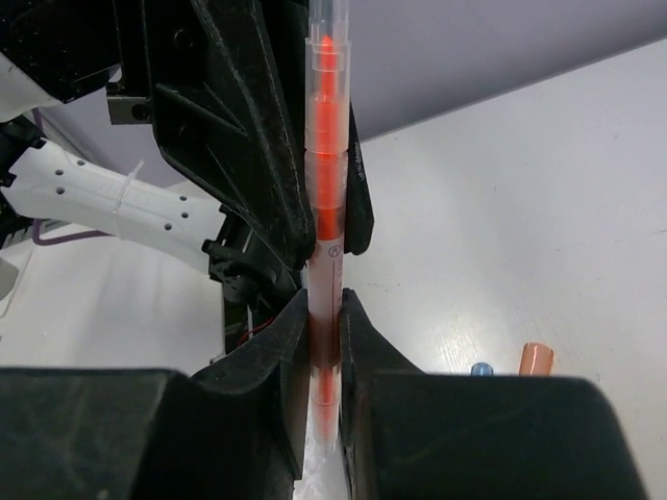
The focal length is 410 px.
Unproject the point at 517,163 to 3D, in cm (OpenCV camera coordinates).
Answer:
(23.3, -11.2, 54.4)

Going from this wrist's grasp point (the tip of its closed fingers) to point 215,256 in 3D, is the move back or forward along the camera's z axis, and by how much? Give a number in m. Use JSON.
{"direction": "forward", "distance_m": 0.238}

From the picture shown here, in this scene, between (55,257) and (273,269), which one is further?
(55,257)

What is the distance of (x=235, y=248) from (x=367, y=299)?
17.5cm

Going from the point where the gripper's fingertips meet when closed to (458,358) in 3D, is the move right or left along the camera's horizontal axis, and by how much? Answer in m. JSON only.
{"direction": "right", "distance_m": 0.124}

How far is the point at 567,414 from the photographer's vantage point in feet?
0.103

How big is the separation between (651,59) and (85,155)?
86.7 cm

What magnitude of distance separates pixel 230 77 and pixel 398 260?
1.357ft

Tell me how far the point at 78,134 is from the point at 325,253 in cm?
67.1

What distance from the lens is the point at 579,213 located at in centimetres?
47.4

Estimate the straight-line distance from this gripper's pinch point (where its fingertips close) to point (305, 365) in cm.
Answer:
3.3

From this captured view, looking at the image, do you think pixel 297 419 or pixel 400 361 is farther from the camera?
pixel 297 419

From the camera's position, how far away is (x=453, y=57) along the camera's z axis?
24.76 inches

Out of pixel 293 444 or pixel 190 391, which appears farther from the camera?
pixel 293 444

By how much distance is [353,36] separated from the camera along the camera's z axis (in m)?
0.573

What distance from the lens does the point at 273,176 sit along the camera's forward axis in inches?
3.93

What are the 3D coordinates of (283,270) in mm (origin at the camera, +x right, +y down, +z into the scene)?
(-66, 26, 460)

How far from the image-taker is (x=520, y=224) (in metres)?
0.488

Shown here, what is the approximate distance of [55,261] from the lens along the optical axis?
0.699 m

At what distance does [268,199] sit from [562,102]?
61.6 centimetres

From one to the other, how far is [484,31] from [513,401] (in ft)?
2.273

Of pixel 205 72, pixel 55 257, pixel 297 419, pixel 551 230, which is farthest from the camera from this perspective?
pixel 55 257

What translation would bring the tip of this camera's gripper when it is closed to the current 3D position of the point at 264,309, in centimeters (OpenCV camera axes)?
(-8.6, 5.4, 33.0)

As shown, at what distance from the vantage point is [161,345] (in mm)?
536

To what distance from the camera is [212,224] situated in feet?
1.319

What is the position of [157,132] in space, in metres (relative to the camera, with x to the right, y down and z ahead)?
(-0.062, -0.038, 0.136)

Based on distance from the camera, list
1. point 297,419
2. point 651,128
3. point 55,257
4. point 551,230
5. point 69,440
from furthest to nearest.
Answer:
point 55,257 → point 651,128 → point 551,230 → point 297,419 → point 69,440
